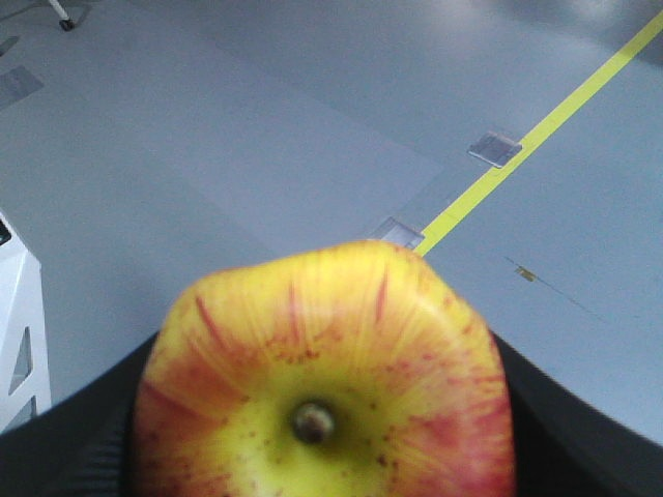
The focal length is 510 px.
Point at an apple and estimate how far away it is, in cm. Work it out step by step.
Location: (327, 383)
Endpoints: (144, 368), (502, 368)
Apparent size = 502 - 144 = 358 px
Physical size ~ 6.2 cm
Distance = focal length * physical size / apparent size = 510 * 6.2 / 358 = 8.8 cm
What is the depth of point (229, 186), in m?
1.59
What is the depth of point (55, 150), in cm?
182.0
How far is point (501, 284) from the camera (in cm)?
124.3
